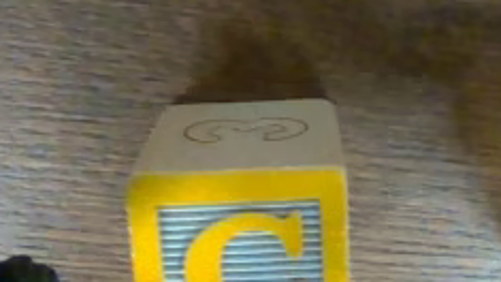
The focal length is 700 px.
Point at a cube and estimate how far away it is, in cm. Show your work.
Location: (239, 174)
Opposite edges: (133, 237), (346, 230)
Size in the image = sqrt((346 - 133)^2 + (237 - 230)^2) = 213 px
Physical size ≈ 2.8 cm
Distance from the camera = focal length * physical size / size in the image = 700 * 2.8 / 213 = 9.2 cm
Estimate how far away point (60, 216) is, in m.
0.126
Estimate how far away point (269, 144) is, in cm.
10.0
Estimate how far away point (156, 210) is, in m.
0.092
